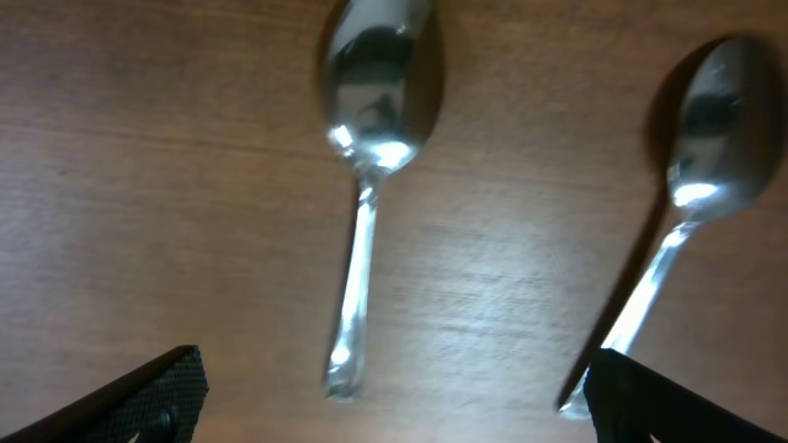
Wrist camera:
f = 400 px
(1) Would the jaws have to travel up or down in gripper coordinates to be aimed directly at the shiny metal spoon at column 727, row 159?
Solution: Up.
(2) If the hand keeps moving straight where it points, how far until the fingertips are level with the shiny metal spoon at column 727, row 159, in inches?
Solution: About 2.7 inches.
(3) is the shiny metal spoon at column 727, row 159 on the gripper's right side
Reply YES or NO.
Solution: YES
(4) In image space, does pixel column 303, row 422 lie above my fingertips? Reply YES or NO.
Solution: NO.
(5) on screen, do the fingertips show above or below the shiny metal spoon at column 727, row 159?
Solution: Below.
